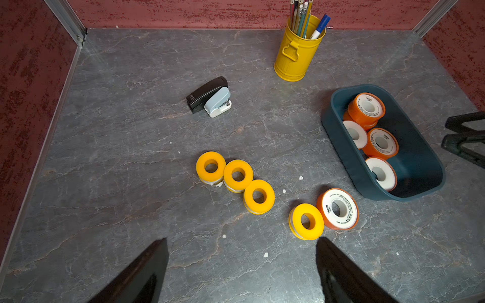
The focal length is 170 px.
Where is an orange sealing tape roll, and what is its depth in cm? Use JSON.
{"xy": [381, 147], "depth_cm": 40.7}
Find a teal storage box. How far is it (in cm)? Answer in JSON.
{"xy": [416, 164], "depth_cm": 36.6}
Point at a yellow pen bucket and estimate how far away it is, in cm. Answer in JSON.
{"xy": [297, 48], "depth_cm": 38.8}
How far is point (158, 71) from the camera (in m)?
0.45
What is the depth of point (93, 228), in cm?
29.2
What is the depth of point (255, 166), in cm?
36.5
